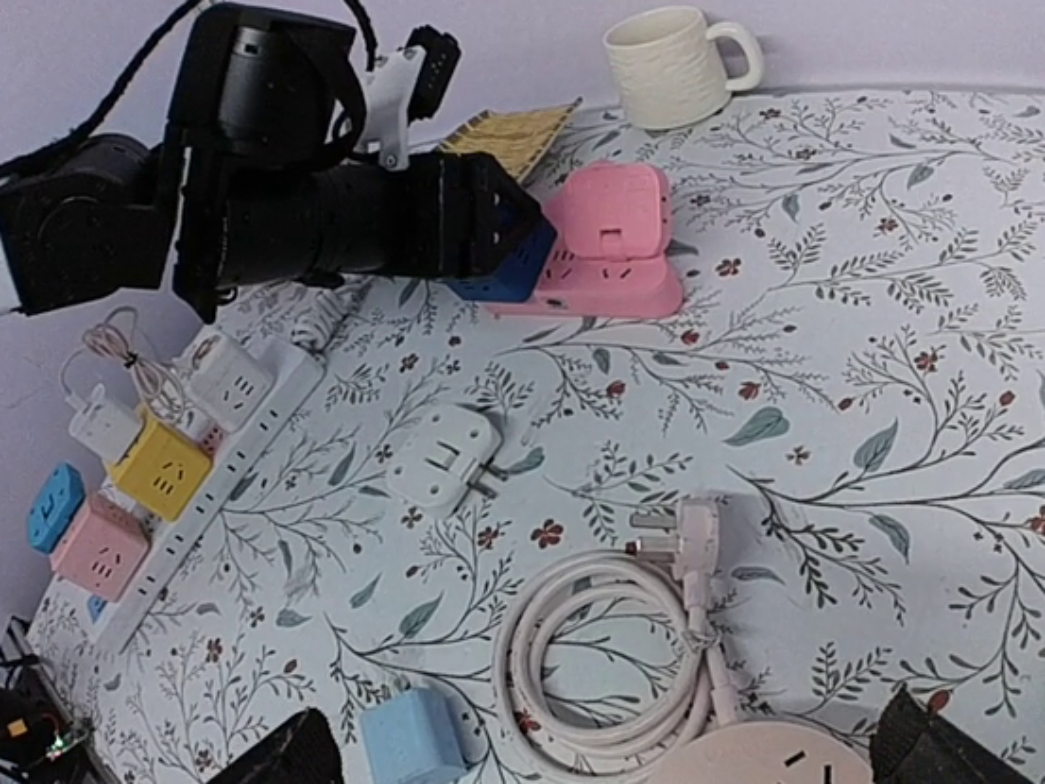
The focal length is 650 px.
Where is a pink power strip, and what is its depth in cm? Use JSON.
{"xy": [609, 269], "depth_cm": 38.1}
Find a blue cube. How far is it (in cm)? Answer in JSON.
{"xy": [412, 745], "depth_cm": 25.4}
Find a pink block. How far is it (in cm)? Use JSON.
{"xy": [101, 548], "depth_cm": 36.8}
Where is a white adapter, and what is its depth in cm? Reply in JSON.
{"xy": [227, 382], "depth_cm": 42.1}
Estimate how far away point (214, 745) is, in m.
0.318
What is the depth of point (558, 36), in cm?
56.2
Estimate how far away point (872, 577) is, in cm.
25.5
